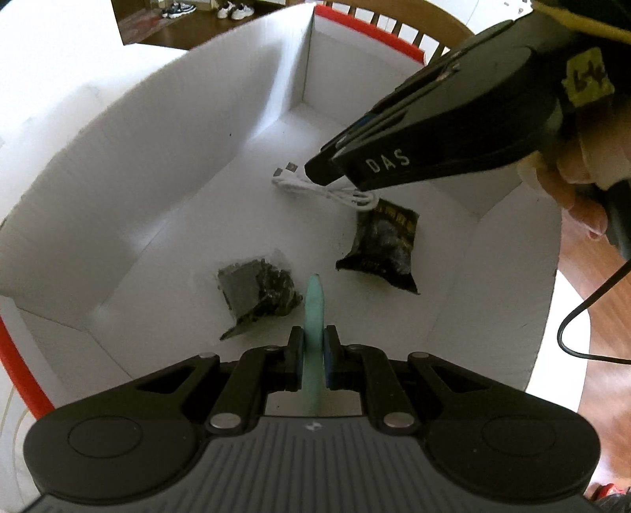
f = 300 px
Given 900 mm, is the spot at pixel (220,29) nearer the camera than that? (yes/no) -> no
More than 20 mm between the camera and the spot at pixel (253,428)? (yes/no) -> yes
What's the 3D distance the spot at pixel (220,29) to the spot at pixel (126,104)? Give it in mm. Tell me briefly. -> Estimated: 2209 mm.
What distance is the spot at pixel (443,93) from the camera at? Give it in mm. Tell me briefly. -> Maybe 71 mm.
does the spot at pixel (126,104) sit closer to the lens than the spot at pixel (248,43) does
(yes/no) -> yes
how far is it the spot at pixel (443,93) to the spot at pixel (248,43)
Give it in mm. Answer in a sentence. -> I get 141 mm.
